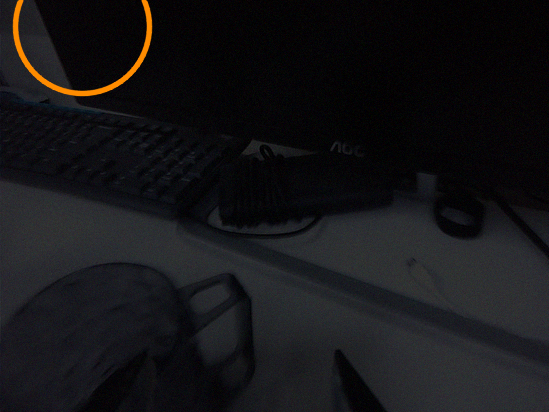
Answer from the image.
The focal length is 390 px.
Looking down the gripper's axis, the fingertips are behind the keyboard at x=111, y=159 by 0.302m.
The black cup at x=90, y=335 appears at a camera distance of 0.153m.
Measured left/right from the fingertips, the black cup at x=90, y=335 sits 0.066m to the left.
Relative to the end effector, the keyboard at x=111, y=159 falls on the left.
